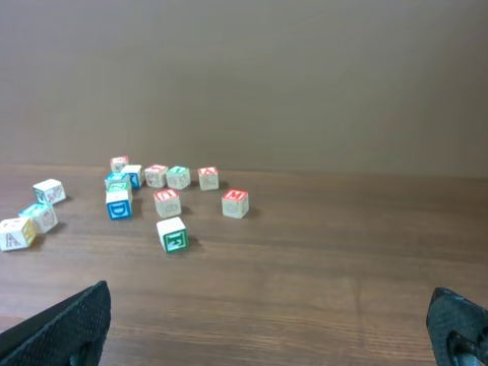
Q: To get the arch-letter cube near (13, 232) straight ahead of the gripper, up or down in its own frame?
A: It's down in the gripper's frame.
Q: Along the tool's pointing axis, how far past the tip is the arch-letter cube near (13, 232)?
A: Around 27.0 centimeters to go.
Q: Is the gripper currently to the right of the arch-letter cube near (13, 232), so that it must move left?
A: yep
